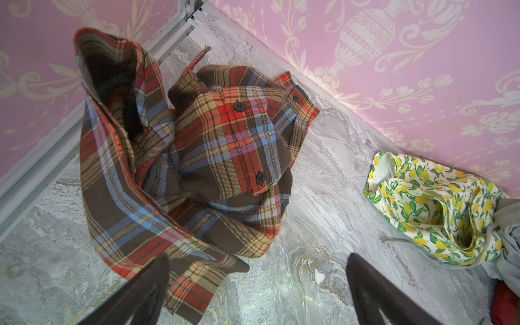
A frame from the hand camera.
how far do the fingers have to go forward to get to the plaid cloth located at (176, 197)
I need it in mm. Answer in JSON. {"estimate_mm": 88}
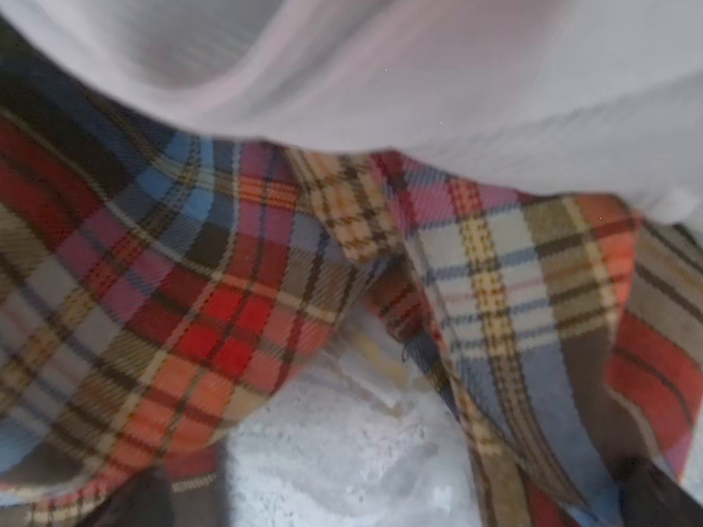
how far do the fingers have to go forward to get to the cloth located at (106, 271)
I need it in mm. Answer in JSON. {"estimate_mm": 21}
